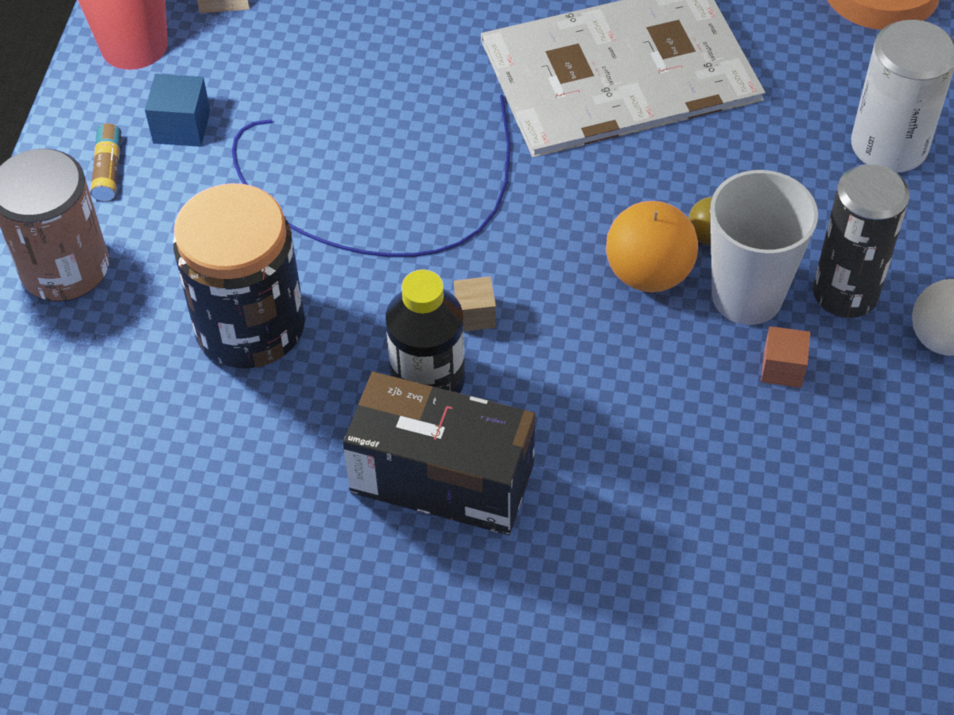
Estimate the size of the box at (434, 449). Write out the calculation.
Real span ≈ 13.7 cm
Endpoints: (349, 427), (529, 475)
Span in the image = √((529 − 349)² + (475 − 427)²) = 186 px
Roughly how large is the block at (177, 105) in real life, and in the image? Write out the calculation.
Real span ≈ 5.9 cm
Endpoints: (175, 145), (180, 76)
Span in the image = √((180 − 175)² + (145 − 76)²) = 69 px
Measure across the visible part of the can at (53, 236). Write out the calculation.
Real span ≈ 12.5 cm
Endpoints: (27, 151), (72, 298)
Span in the image = √((72 − 27)² + (298 − 151)²) = 154 px
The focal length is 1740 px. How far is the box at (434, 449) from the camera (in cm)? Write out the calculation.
Depth = focal length × real span ÷ span in the image = 1740 × 13.7 ÷ 186 = 128.2 cm
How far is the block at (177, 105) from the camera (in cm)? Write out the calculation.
Depth = focal length × real span ÷ span in the image = 1740 × 5.9 ÷ 69 = 148.8 cm
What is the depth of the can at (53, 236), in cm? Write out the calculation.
Depth = focal length × real span ÷ span in the image = 1740 × 12.5 ÷ 154 = 141.2 cm
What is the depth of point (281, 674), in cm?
122.3
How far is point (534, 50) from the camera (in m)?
1.548
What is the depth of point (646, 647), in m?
1.232
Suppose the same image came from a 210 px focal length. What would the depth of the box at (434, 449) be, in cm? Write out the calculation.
Depth = focal length × real span ÷ span in the image = 210 × 13.7 ÷ 186 = 15.5 cm
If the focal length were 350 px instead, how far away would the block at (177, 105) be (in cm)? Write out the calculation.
Depth = focal length × real span ÷ span in the image = 350 × 5.9 ÷ 69 = 29.9 cm
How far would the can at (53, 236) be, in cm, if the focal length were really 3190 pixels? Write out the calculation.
Depth = focal length × real span ÷ span in the image = 3190 × 12.5 ÷ 154 = 258.9 cm
